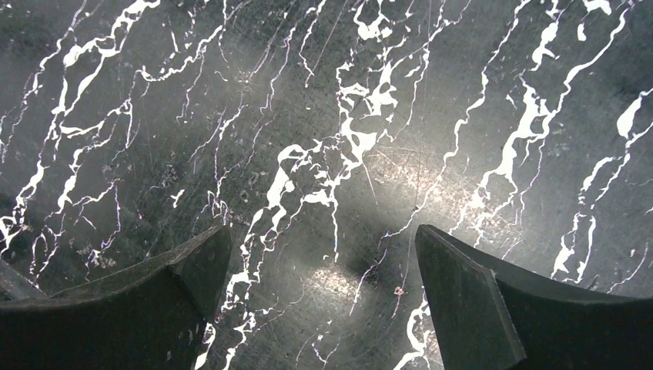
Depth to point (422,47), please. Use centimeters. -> 23.9 cm
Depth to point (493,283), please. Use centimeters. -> 8.1 cm
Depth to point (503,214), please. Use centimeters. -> 22.5 cm
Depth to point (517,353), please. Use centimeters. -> 7.1 cm
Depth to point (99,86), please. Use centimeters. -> 28.0 cm
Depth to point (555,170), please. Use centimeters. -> 22.1 cm
